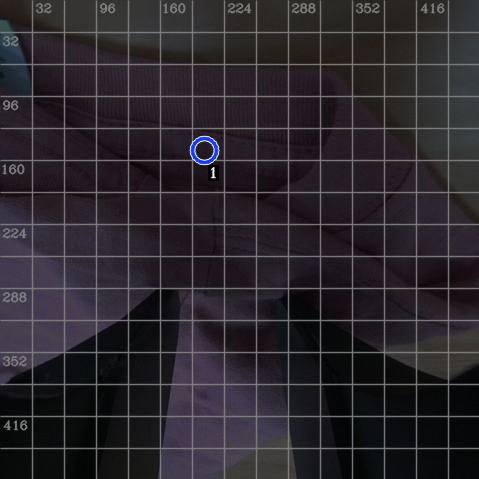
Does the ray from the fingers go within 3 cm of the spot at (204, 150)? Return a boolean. false
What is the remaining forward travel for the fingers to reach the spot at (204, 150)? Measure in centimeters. 0.6
